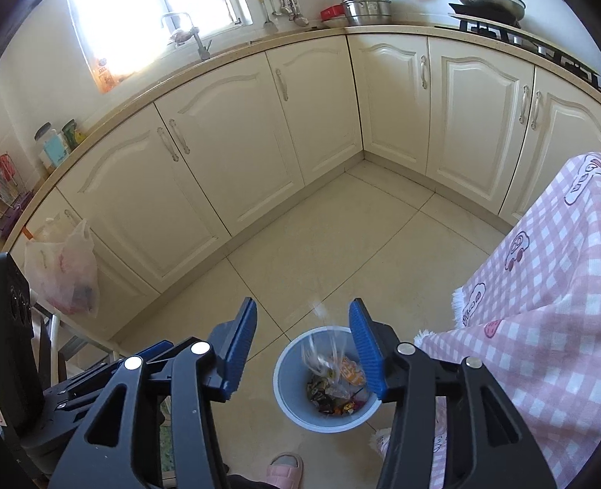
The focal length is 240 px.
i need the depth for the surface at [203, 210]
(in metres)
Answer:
Depth: 0.890 metres.
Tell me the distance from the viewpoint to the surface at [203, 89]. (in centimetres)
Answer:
Its depth is about 61.9 centimetres.
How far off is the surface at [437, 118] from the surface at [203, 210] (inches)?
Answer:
They're about 40.8 inches apart.
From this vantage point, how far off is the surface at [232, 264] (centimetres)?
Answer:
About 106.5 centimetres.
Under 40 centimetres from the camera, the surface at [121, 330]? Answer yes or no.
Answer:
No
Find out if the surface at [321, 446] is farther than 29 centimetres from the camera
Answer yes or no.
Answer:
Yes
